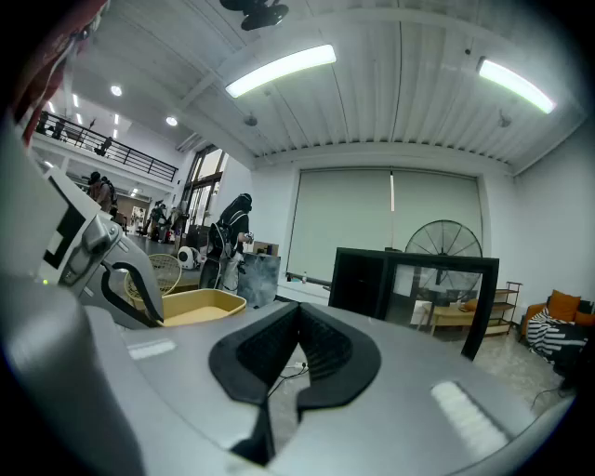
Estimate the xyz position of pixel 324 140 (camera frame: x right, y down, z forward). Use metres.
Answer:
(0.465, -1.734, 2.265)

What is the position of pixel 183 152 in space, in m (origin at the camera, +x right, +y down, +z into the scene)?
(-4.960, -3.531, 4.457)

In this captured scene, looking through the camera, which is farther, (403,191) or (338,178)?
(338,178)

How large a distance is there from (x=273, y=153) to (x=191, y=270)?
2.941 m

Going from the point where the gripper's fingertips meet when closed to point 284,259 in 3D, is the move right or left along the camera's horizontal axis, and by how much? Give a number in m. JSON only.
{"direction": "left", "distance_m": 0.266}

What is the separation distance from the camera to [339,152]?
2220 mm

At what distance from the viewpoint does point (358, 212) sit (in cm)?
227.2

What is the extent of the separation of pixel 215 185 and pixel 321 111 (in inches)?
160.94

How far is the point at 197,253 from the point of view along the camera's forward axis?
2354mm

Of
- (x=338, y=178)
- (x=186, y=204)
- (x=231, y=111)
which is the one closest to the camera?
(x=231, y=111)

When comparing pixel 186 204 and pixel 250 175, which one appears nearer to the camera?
pixel 250 175

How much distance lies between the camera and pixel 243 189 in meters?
3.221

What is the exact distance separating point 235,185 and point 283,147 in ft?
5.275

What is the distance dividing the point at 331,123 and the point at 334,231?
1763mm

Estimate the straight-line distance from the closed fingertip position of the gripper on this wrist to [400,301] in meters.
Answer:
0.522

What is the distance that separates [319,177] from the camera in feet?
8.717

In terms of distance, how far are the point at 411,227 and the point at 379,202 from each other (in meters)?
0.660

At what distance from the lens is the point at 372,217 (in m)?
2.166

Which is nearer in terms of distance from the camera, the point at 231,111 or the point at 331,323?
the point at 331,323

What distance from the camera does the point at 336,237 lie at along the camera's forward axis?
2366 millimetres

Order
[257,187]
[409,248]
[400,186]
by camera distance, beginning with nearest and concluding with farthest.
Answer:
[409,248]
[400,186]
[257,187]

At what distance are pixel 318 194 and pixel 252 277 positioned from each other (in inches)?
73.96

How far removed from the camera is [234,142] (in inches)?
95.33

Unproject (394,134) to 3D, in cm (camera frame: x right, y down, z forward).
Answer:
(153.1, -162.8, 170.6)

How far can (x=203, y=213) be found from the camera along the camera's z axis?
13.719 ft

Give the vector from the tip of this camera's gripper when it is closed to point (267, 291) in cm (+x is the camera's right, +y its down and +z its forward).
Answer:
(-51.6, 86.0, 204.7)

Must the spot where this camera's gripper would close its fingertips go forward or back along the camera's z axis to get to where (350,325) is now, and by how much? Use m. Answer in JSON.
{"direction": "back", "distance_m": 0.040}
